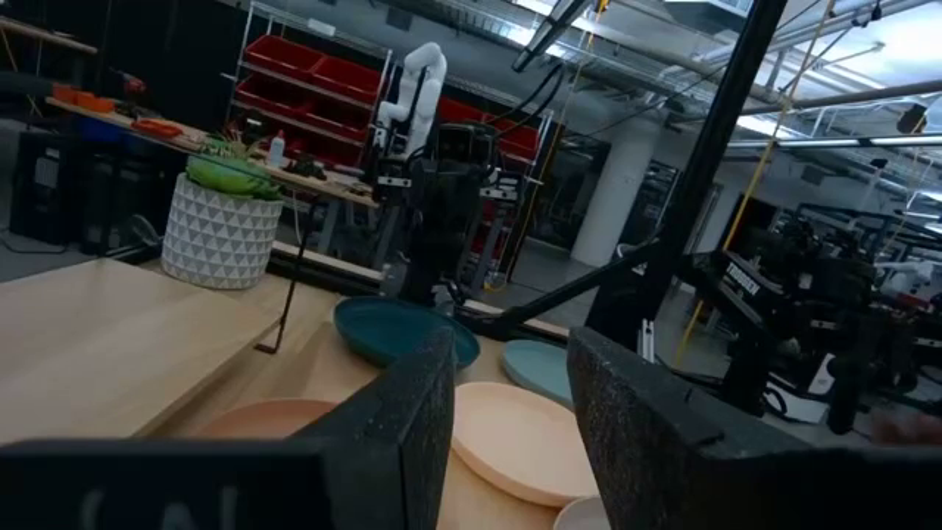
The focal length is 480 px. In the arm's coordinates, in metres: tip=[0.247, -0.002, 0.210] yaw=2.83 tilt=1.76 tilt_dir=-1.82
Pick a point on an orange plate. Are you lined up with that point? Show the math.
Orange plate: pixel (273, 418)
Where the gripper would land if it went straight down: below the image
Error right in the image: about -0.124 m
Error up in the image: about 0.273 m
Image right, in the arm's axes = (cos(yaw), sin(yaw)) = (cos(2.83), sin(2.83)) = (-0.952, 0.307)
Image up, in the arm's axes = (-sin(yaw), cos(yaw)) = (-0.307, -0.952)
Move = error right * image right + error up * image up = -0.124 * (-0.952, 0.307) + 0.273 * (-0.307, -0.952) = (0.034, -0.298) m
New position = tip + move = (0.247, -0.002) + (0.034, -0.298) = (0.281, -0.300) m
Length of the move = sqrt(0.034^2 + (-0.298)^2) = 0.300 m
Lined up (within 0.02 m)? 0.300 >= 0.02, so no
